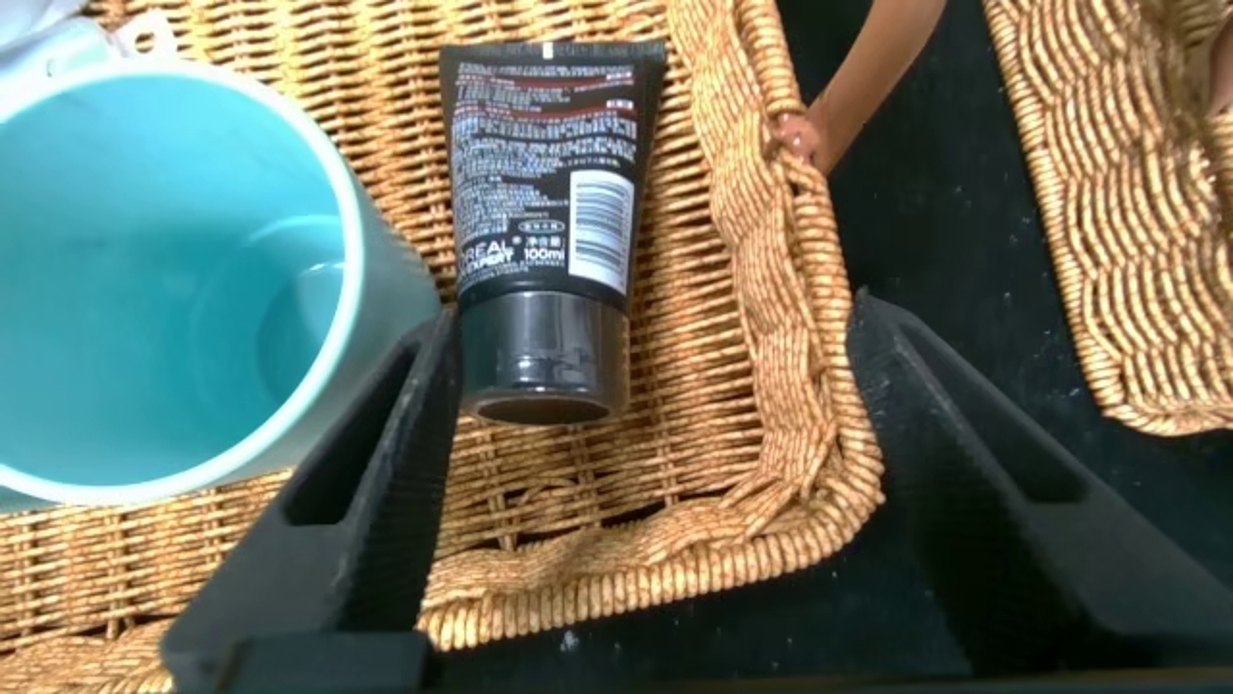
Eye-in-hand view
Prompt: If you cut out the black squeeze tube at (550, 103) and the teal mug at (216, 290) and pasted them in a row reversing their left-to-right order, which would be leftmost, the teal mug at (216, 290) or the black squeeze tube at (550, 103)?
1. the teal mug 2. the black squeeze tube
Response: 2

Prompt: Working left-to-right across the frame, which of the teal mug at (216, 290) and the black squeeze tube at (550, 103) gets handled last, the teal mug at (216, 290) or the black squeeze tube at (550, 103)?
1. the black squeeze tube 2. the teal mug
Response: 1

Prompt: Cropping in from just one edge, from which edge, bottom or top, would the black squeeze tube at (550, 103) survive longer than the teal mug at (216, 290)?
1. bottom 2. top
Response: 1

